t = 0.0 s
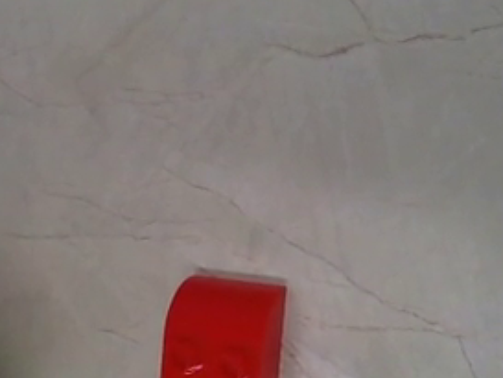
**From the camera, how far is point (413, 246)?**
21.4 cm

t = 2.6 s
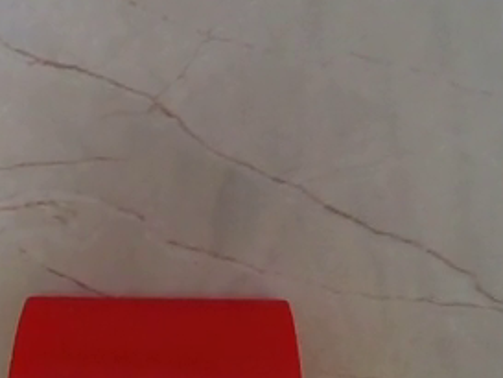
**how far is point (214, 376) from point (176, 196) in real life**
2.1 cm

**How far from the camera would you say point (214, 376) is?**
7.5 cm

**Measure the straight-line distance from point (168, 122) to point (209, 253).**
1.6 cm

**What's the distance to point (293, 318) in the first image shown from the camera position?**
22.5 cm

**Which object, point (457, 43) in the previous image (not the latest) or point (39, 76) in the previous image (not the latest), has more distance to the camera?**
point (39, 76) in the previous image (not the latest)

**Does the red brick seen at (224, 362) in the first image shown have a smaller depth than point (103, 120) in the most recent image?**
no

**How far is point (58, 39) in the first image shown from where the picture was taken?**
26.4 cm

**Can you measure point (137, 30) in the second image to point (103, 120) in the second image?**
1.1 cm

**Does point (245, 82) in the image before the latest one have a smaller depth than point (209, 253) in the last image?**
no

